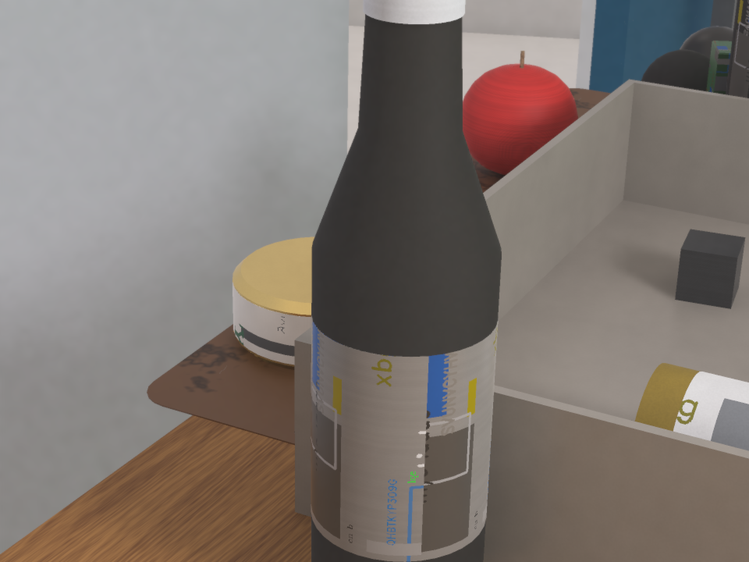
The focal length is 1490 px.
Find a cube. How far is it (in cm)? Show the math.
Location: (710, 268)
Endpoints: (704, 304), (715, 233)
Size in the image = √((715 − 704)² + (304 − 233)²) = 72 px
Actual size ≈ 3.8 cm
Distance from the camera = focal length × actual size / size in the image = 1490 × 3.8 / 72 = 78.6 cm
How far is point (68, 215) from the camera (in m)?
1.018
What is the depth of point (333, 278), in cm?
45.2
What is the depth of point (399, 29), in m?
0.426
